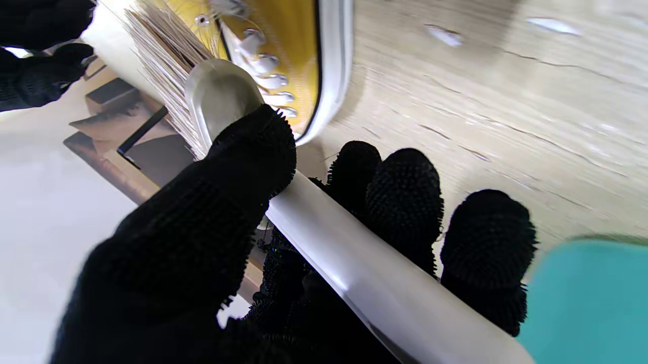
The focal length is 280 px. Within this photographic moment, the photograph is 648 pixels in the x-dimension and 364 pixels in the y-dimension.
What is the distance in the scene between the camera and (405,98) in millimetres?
186

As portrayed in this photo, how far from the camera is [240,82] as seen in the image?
12.1cm

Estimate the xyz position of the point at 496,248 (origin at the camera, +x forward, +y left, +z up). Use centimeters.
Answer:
(8.0, -5.2, -1.6)

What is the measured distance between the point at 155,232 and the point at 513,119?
17.4 centimetres

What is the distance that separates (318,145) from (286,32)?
19.0 cm

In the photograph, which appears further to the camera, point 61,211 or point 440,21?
point 61,211

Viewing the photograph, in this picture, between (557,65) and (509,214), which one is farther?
(557,65)

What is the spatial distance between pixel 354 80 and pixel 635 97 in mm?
144

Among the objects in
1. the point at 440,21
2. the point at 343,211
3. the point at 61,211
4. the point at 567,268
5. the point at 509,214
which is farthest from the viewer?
the point at 61,211

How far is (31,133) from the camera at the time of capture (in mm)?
612

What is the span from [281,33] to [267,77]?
3.5 centimetres

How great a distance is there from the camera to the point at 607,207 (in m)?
0.155

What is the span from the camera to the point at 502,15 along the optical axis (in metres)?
0.115

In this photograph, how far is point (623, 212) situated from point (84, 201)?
75.7 cm

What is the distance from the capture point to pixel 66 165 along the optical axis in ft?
1.927

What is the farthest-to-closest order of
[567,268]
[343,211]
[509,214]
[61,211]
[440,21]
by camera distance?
1. [61,211]
2. [567,268]
3. [440,21]
4. [343,211]
5. [509,214]

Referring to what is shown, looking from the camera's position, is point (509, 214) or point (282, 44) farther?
point (282, 44)

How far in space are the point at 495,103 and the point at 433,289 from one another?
119 millimetres

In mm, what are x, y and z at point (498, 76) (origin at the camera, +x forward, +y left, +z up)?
(137, -91, 58)

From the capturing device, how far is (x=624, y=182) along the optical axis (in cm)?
13.7

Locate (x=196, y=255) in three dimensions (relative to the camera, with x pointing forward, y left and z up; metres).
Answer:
(0.061, 0.026, -0.014)

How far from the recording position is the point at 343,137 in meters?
0.278

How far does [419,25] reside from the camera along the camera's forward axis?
141 mm
